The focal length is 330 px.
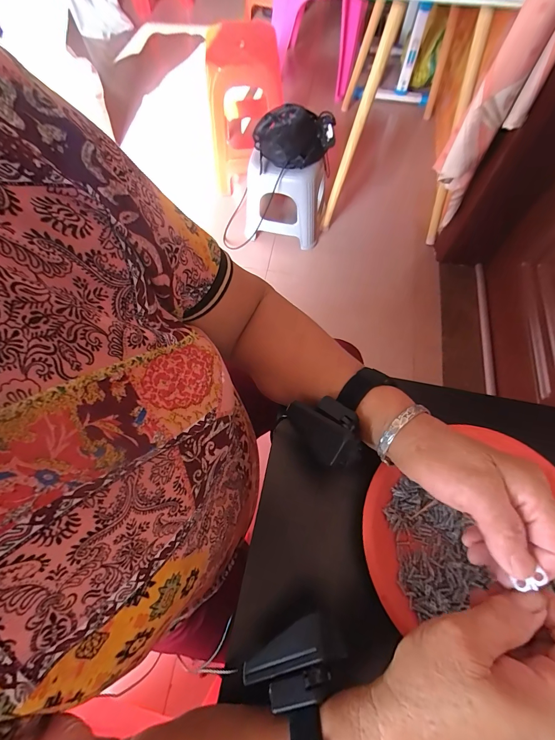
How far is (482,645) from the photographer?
0.585 ft

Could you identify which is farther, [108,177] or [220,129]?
[220,129]

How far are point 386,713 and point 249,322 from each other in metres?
0.30

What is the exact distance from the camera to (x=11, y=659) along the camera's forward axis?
15.6 centimetres

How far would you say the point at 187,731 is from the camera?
228mm

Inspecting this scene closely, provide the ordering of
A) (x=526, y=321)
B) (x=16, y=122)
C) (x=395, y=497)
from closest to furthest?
(x=16, y=122)
(x=395, y=497)
(x=526, y=321)

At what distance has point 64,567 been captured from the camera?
0.572 ft

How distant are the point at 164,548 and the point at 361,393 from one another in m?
0.18

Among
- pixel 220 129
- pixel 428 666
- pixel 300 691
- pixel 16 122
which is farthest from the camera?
pixel 220 129

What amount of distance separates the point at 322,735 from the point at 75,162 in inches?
13.61

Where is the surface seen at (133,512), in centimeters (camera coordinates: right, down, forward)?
(-9.0, 8.9, 20.5)

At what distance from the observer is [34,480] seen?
15.9 centimetres

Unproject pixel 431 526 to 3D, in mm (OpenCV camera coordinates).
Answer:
(141, 143, 301)

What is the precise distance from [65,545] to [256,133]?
4.240 ft

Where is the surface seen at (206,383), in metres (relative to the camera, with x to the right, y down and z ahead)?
(-0.055, 0.010, 0.252)

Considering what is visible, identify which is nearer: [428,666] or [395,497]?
[428,666]

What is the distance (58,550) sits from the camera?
16.8 cm

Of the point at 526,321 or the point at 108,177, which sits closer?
the point at 108,177

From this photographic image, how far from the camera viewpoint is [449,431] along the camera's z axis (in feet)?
0.77

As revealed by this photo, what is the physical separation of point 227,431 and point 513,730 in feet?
0.75

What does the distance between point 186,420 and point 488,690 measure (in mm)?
223

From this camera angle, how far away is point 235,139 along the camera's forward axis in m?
1.70

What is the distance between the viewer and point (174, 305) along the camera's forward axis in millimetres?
254
